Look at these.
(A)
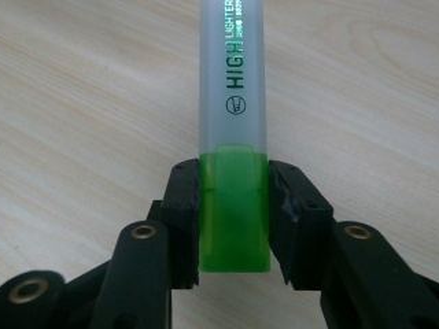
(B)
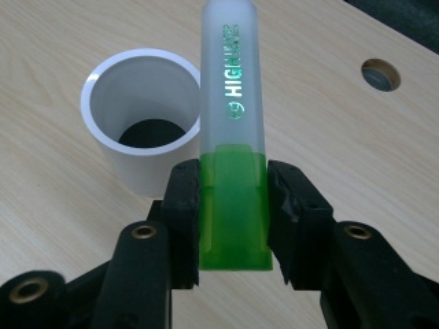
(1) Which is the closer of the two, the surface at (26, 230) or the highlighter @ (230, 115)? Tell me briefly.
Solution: The highlighter @ (230, 115) is nearer.
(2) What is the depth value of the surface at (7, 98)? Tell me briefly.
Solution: I'd say 28.9 centimeters.
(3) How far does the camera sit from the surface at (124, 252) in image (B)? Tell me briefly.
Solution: About 6.2 centimeters from the camera.
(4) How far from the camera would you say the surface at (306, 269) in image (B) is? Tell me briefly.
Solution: The depth is 7.9 centimeters.
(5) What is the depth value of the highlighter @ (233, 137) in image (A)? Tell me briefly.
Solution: 9.7 centimeters.
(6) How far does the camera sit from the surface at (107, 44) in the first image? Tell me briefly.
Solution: I'd estimate 17.7 centimeters.
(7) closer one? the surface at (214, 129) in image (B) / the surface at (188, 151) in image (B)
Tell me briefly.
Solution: Pretty sure it's the surface at (214, 129) in image (B).
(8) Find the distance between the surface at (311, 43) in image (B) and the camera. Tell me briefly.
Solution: The camera is 37.3 centimeters from the surface at (311, 43) in image (B).
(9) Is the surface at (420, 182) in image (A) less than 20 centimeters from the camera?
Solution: Yes.
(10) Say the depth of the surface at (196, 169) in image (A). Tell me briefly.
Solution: I'd estimate 9.9 centimeters.
